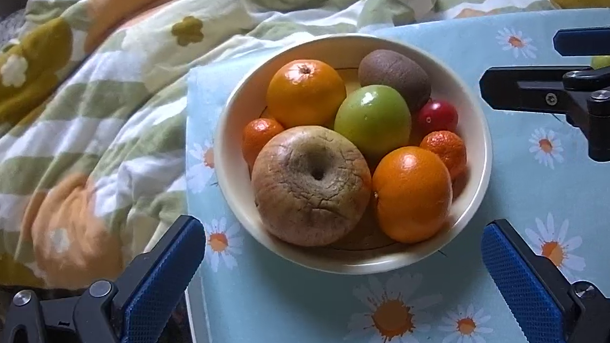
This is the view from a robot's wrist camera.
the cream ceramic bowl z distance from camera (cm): 20
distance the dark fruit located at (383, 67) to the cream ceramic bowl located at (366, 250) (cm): 14
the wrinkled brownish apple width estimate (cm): 7
